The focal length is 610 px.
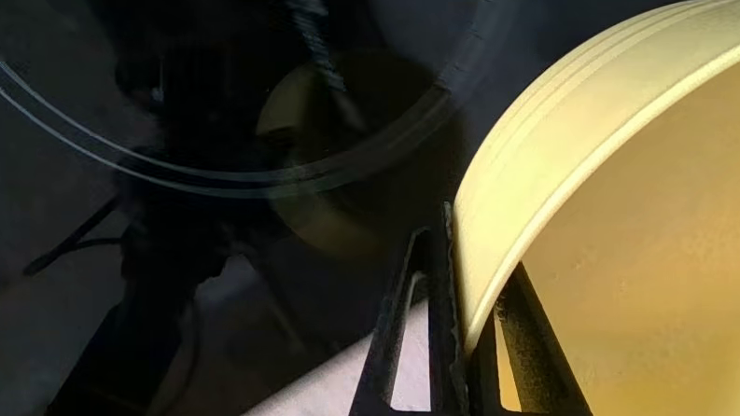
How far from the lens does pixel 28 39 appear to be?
0.198 m

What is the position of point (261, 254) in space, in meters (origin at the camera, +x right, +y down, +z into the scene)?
(-0.040, 0.018, 0.227)

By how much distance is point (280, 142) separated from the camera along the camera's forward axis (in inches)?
8.91

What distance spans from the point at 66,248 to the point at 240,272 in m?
0.058

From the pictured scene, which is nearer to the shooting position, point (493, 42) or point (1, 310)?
point (1, 310)

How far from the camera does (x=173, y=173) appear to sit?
0.216 m

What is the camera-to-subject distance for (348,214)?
0.777ft

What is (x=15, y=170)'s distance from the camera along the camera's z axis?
199 mm

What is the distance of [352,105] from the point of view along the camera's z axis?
0.766 feet

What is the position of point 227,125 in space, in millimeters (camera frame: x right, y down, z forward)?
(-50, -29, 220)

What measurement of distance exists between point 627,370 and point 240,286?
0.448 feet

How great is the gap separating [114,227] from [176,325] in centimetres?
4.1

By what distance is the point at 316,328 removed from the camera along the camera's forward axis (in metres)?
0.236

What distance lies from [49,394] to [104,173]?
0.258 feet

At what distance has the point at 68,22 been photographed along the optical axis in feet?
0.659

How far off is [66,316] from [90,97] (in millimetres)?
74

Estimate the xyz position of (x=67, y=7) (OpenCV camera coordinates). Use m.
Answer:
(-0.096, -0.063, 0.201)

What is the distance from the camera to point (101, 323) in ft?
0.693

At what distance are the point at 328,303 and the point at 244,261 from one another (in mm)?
36
